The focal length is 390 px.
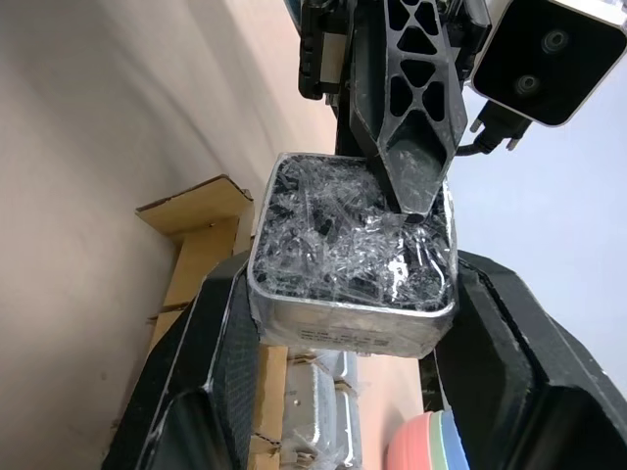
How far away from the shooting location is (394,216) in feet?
0.275

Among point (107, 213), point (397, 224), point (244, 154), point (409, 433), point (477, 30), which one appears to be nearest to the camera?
point (397, 224)

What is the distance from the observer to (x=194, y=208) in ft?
0.538

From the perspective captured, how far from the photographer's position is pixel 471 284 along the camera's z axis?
0.076 meters

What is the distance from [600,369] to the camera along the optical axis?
0.060 meters

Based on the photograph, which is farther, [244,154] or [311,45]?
[244,154]

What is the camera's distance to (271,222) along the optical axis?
8.8cm

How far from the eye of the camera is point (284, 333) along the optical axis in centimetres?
8.9

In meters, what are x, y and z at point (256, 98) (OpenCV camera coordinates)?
(-0.043, -0.113, 0.326)

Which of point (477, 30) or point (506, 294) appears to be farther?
point (477, 30)

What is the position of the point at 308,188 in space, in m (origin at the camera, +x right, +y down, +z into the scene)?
(0.000, -0.010, 0.089)

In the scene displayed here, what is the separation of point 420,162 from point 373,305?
0.034 m

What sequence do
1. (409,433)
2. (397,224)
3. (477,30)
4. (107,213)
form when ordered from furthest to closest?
(409,433), (107,213), (477,30), (397,224)

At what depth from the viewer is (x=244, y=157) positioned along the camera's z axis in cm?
27.3

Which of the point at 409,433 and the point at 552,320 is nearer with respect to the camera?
the point at 552,320

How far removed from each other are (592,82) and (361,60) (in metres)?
0.102

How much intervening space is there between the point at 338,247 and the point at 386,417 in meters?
0.373

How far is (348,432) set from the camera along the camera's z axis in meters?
0.214

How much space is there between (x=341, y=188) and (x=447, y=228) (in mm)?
24

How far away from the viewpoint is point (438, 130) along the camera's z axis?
8.4 centimetres

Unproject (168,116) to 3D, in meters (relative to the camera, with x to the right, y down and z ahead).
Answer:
(-0.075, -0.063, 0.207)

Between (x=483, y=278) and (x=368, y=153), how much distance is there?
0.037 m

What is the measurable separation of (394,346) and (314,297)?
2.4 cm
